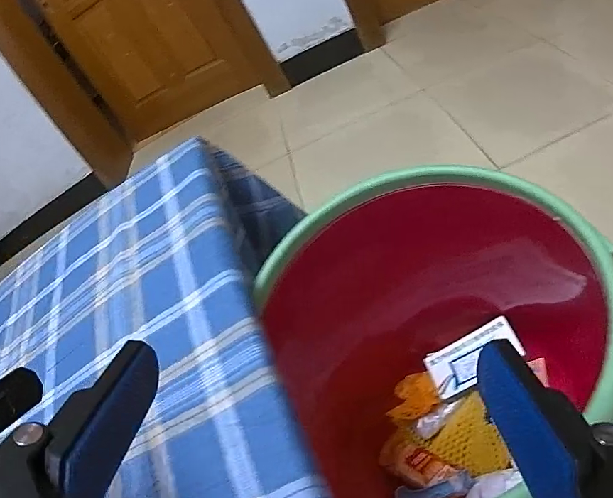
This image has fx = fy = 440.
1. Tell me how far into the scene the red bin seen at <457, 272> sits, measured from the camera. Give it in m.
About 0.356 meters.
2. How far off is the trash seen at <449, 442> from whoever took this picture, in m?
About 0.366 meters.
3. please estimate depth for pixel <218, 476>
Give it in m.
About 0.191 meters.
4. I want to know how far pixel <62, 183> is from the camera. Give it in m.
About 1.876 meters.
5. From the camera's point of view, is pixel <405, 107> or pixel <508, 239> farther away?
Pixel <405, 107>.
